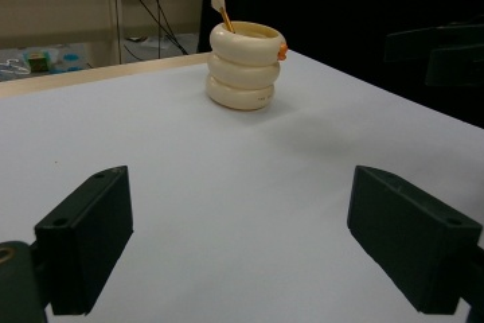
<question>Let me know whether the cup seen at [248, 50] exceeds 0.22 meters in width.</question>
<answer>no</answer>
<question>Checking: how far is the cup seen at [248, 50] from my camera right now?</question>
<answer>The camera is 0.359 meters from the cup seen at [248, 50].</answer>
